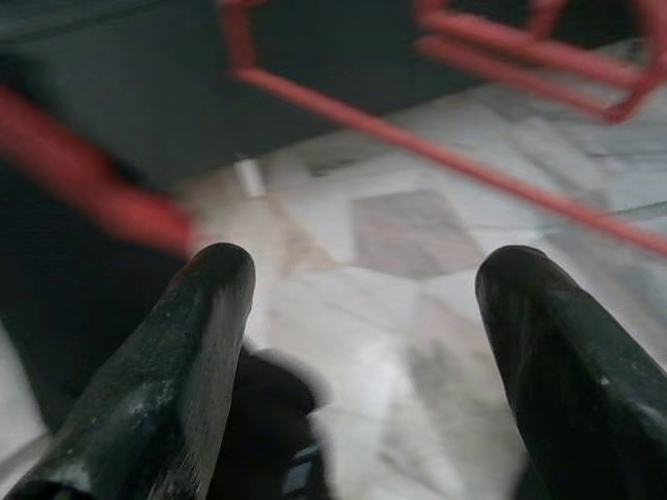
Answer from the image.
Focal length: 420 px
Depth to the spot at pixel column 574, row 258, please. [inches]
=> 35.7in.
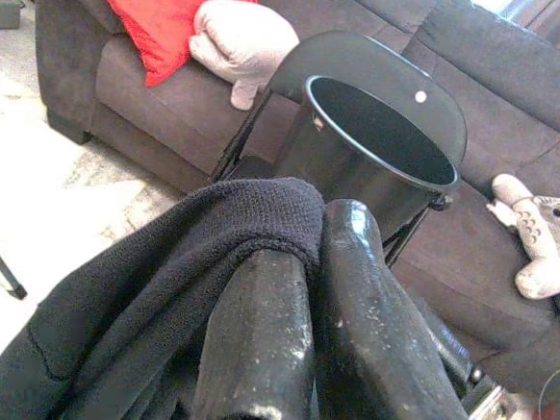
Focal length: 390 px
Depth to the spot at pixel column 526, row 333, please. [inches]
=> 40.7in.
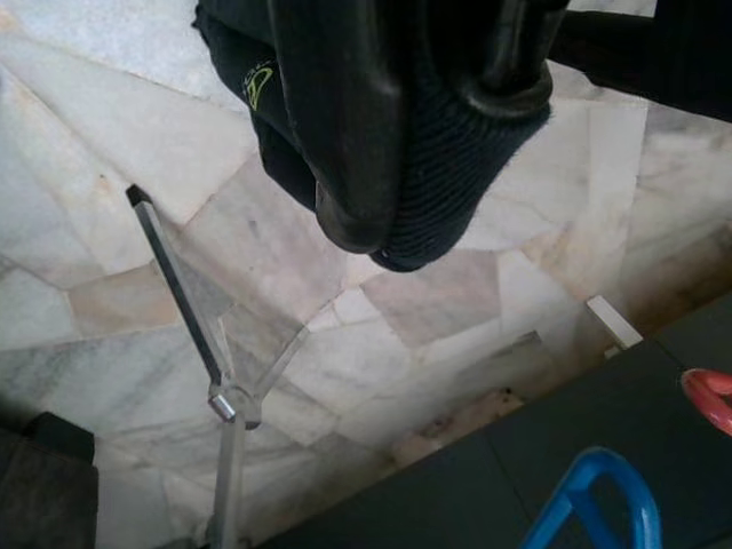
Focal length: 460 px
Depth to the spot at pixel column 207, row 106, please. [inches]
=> 26.6in.
